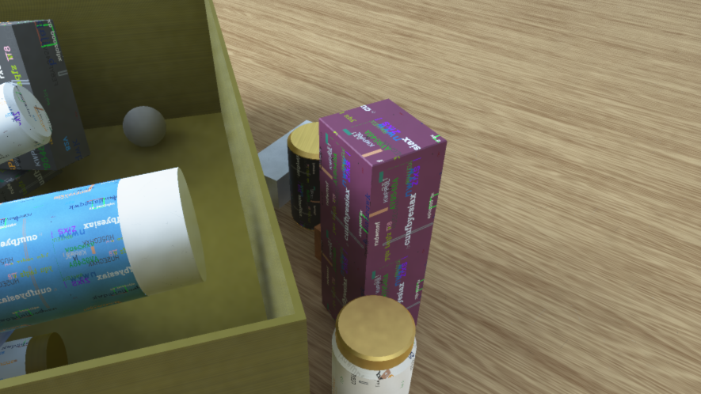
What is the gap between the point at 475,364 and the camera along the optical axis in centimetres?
46.7

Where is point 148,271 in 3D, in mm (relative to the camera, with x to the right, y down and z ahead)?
(-135, 50, 342)

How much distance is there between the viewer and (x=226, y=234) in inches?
23.19

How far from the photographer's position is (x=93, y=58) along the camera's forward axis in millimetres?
702

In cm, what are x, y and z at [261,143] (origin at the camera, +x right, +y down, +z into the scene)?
(-13.0, -7.8, 74.6)

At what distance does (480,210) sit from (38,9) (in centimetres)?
61.4

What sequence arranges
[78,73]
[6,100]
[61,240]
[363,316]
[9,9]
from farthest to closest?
[78,73] → [9,9] → [6,100] → [363,316] → [61,240]

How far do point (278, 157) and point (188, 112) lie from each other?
0.234m

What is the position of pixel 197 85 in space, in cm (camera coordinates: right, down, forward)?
(-23.1, -16.9, 76.9)

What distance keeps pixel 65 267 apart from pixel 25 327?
0.707ft

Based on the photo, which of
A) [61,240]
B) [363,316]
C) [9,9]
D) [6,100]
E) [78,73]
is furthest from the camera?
[78,73]

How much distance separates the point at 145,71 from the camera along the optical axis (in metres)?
0.734

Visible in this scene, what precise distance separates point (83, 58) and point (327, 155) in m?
0.491

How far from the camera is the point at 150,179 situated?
14.00 inches

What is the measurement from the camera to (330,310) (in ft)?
1.643

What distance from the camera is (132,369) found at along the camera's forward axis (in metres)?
0.217

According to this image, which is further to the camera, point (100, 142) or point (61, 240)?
point (100, 142)

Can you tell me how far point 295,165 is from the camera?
549 mm

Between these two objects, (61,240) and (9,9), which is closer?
(61,240)

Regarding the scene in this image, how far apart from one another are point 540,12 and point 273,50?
2.164ft

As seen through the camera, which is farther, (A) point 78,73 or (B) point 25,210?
(A) point 78,73

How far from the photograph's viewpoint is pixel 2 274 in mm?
317

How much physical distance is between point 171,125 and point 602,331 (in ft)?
2.076
